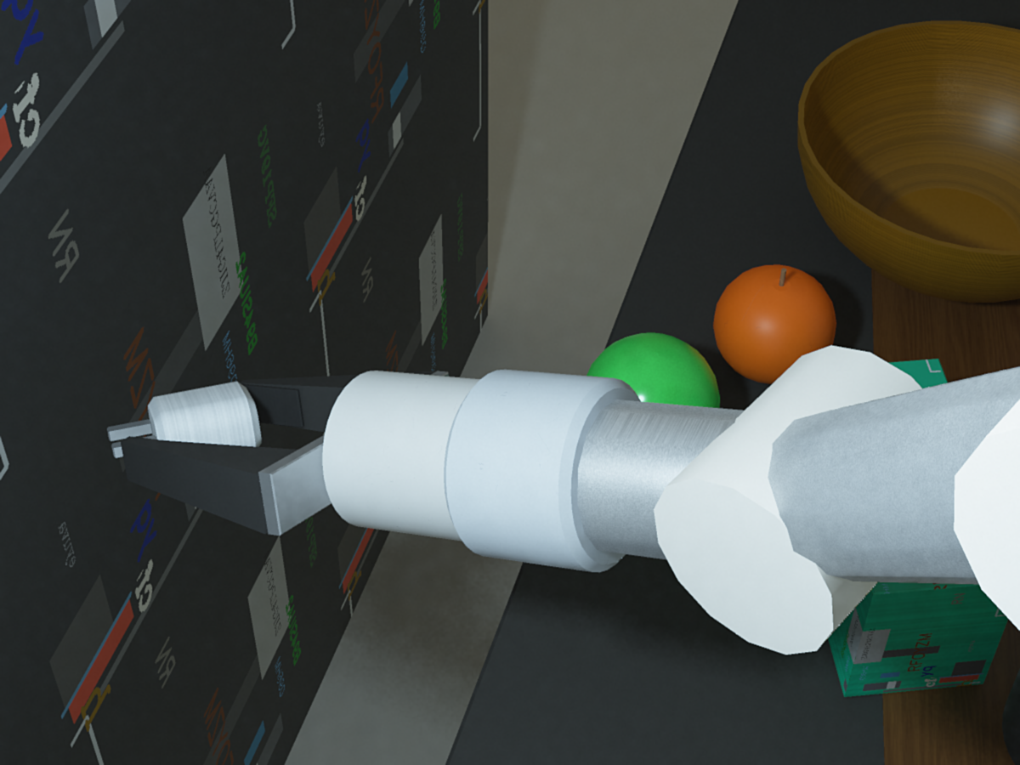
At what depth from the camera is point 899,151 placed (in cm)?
100.0

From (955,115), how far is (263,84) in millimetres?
406

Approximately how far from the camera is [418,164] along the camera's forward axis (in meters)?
1.425

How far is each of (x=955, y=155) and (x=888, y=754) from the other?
0.390 m

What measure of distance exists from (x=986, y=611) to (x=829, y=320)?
0.623 feet

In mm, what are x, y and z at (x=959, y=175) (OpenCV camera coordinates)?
(255, -117, 1000)

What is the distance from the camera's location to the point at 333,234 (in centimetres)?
125.4

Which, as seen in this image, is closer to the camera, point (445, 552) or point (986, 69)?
point (986, 69)

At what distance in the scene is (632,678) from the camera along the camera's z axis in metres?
0.782

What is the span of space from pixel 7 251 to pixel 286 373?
1.418ft

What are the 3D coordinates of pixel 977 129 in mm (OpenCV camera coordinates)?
(265, -143, 1000)

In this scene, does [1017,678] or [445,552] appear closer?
[1017,678]

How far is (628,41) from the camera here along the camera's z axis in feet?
6.933

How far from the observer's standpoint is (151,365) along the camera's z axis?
0.993 m

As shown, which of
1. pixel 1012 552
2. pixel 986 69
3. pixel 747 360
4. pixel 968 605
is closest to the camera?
pixel 1012 552

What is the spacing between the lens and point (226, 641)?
1.235 meters

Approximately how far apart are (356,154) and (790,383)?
749 millimetres

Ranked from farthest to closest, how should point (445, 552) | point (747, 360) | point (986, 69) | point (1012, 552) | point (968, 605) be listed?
point (445, 552) → point (986, 69) → point (747, 360) → point (968, 605) → point (1012, 552)

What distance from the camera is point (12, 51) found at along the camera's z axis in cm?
76.5

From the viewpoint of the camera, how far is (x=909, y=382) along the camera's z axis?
55.1cm

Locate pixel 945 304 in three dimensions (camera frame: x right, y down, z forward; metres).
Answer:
(0.232, -0.041, 0.940)

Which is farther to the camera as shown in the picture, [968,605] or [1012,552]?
[968,605]

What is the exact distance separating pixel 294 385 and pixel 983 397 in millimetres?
360
